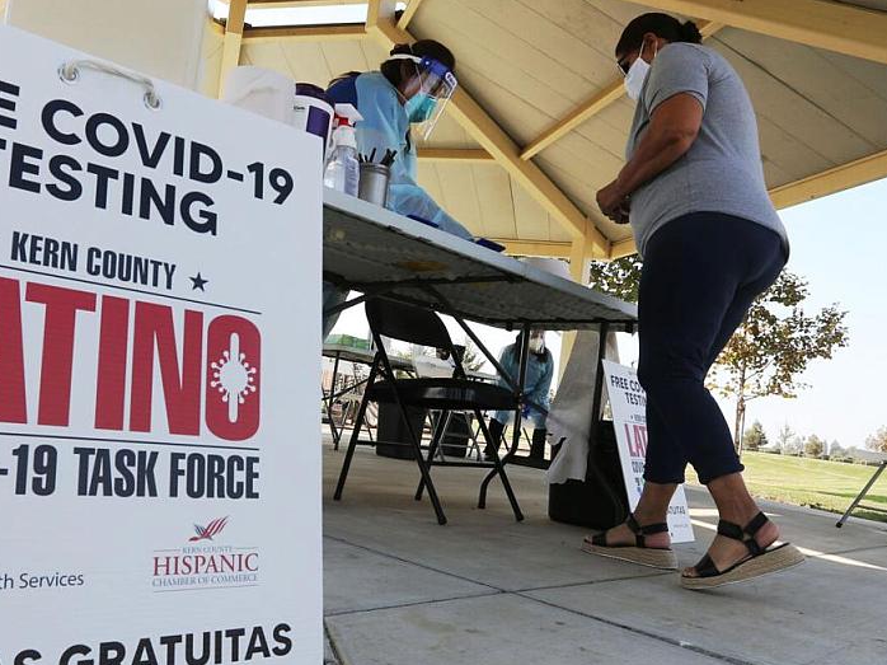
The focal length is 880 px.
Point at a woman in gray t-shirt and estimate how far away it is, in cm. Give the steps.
Location: (691, 287)
Opposite edges: (683, 23), (700, 585)
Apparent size = √((700 − 683)² + (585 − 23)²) = 562 px
Actual size ≈ 149.2 cm
Distance from the camera = focal length × actual size / apparent size = 880 × 149.2 / 562 = 233.6 cm
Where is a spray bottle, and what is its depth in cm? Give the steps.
Location: (342, 151)
Opposite edges: (342, 191), (345, 103)
Apparent size = √((345 − 342)² + (191 − 103)²) = 88 px
Actual size ≈ 22.1 cm
Distance from the camera = focal length × actual size / apparent size = 880 × 22.1 / 88 = 221.0 cm
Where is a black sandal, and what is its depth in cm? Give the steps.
Location: (749, 562)
Opposite edges: (683, 577), (791, 543)
Apparent size = √((791 − 683)² + (577 − 543)²) = 113 px
Actual size ≈ 27.9 cm
Distance from the camera = focal length × actual size / apparent size = 880 × 27.9 / 113 = 217.3 cm
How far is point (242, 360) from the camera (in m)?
1.219
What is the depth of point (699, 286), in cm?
230.0
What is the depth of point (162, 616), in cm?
109.5
